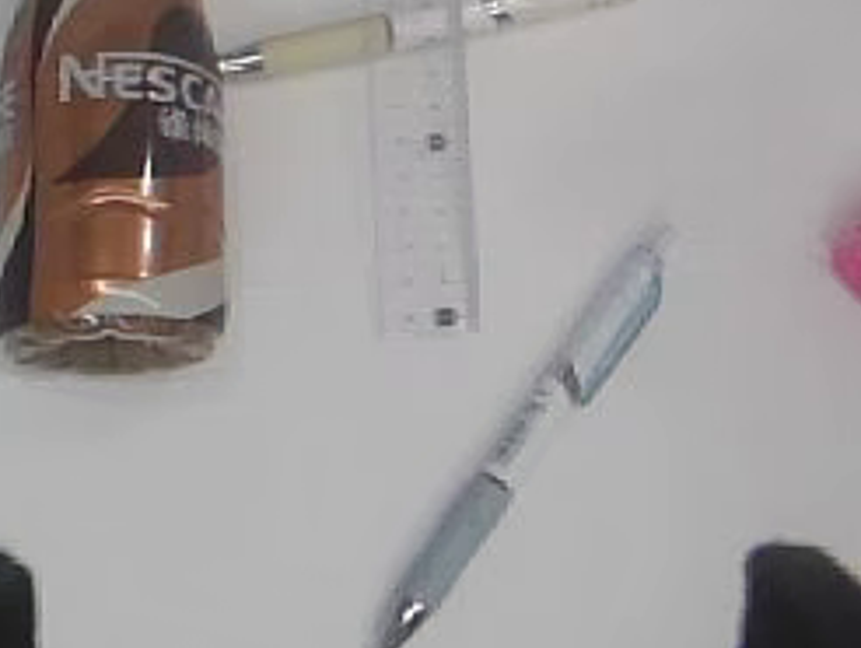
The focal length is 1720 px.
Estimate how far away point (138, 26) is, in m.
0.422
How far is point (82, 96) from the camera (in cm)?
41.3
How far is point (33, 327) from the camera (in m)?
0.402
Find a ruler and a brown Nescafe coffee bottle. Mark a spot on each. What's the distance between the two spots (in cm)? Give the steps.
Ruler: pixel (421, 152), depth ≈ 48.7 cm
Brown Nescafe coffee bottle: pixel (113, 92), depth ≈ 41.3 cm
Difference in the image plane ≈ 7.7 cm
Depth difference = 48.7 − 41.3 = 7.4 cm
Total distance = √(difference in the image plane² + depth difference²) = √(7.7² + 7.4²) = 10.7 cm
